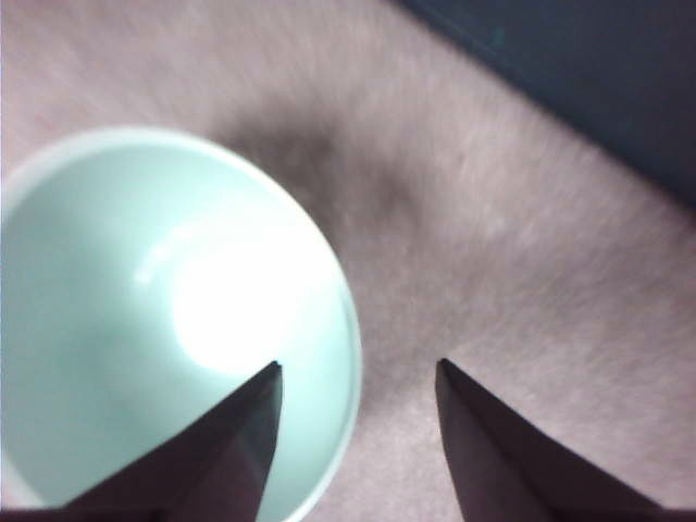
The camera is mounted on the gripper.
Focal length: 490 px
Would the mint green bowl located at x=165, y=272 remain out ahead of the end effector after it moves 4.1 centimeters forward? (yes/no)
yes
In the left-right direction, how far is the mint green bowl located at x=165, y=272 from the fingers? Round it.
0.07 meters left
